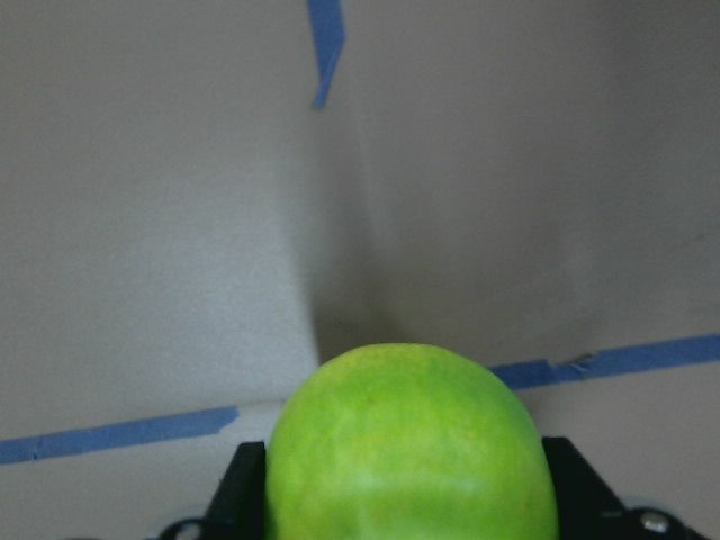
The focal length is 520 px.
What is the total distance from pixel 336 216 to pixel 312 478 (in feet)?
0.267

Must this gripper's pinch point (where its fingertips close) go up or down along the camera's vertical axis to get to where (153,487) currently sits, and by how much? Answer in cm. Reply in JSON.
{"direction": "down", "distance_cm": 2.5}

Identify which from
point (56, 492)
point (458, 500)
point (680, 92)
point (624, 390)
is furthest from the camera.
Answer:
point (56, 492)

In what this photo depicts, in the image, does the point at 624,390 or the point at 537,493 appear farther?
the point at 624,390

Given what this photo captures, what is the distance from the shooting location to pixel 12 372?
0.626 feet

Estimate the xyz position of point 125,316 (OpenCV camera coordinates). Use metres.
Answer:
(-0.083, 0.016, 0.183)

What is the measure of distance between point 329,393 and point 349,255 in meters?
0.052

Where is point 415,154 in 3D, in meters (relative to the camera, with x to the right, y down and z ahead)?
(0.017, -0.036, 0.163)

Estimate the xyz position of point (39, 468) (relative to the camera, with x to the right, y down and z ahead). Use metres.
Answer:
(-0.123, 0.076, 0.199)

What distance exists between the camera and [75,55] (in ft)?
0.539

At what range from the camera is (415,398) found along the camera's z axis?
0.127 meters

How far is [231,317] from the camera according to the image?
180 millimetres

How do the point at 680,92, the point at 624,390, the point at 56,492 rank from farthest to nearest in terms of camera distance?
the point at 56,492 > the point at 624,390 > the point at 680,92

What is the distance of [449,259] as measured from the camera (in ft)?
0.557

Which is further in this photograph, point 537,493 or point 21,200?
point 21,200

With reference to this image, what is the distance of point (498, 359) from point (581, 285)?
0.118 ft

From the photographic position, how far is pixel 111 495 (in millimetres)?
199

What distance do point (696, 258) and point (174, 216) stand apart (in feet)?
0.551

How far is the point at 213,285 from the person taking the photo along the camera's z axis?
17.8 cm

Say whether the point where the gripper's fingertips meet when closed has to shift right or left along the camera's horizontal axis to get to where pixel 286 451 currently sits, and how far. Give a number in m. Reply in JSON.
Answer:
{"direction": "left", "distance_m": 0.031}

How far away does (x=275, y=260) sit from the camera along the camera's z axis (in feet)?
0.571

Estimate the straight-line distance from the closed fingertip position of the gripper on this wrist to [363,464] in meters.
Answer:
0.045

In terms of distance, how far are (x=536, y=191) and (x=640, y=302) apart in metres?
0.050

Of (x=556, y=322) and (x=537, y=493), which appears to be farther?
(x=556, y=322)

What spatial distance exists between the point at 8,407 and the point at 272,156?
0.454ft

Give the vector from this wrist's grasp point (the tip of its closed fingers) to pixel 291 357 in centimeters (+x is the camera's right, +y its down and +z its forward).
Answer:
(-3.6, -2.7, 2.1)

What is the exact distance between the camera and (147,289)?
0.180 m
